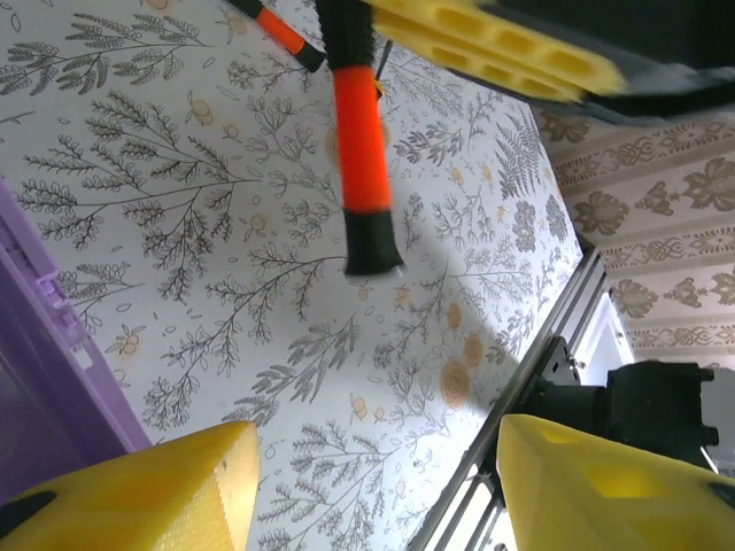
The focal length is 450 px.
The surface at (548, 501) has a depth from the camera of 6.7 cm.
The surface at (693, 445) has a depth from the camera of 31.5 cm.
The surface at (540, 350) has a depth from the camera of 47.9 cm.
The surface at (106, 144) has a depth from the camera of 20.9 cm.
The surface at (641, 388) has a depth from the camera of 35.5 cm.
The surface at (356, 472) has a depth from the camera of 28.2 cm.
